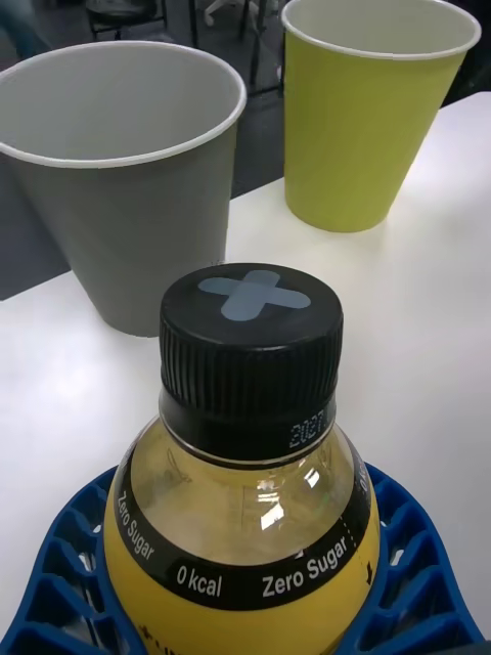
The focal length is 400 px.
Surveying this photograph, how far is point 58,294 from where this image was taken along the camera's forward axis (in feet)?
1.608

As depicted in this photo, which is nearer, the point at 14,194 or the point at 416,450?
the point at 416,450

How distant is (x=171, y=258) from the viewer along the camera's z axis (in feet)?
1.170

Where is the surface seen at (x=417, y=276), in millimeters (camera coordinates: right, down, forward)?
(225, -69, 519)

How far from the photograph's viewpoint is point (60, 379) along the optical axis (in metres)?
0.422

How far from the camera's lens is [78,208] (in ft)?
0.949

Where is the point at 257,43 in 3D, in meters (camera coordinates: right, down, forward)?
(0.087, -1.852, 2.574)

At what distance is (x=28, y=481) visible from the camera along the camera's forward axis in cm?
36.1

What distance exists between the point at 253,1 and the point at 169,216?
11.450ft

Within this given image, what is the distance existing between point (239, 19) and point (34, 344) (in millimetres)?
3702

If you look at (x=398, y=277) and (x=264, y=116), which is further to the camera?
(x=264, y=116)

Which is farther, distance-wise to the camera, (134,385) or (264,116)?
(264,116)

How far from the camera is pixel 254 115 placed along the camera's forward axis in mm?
2408

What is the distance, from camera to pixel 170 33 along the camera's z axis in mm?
2906

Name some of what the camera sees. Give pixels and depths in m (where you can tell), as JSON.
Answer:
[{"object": "green bin", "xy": [363, 113], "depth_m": 0.416}, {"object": "table", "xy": [430, 308], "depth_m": 0.489}, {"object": "bottle", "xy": [246, 481]}, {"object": "gray bin", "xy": [123, 184], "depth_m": 0.273}]

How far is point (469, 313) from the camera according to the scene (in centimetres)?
48.4

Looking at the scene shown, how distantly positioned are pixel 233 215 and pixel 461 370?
0.361 metres

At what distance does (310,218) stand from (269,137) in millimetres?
1933
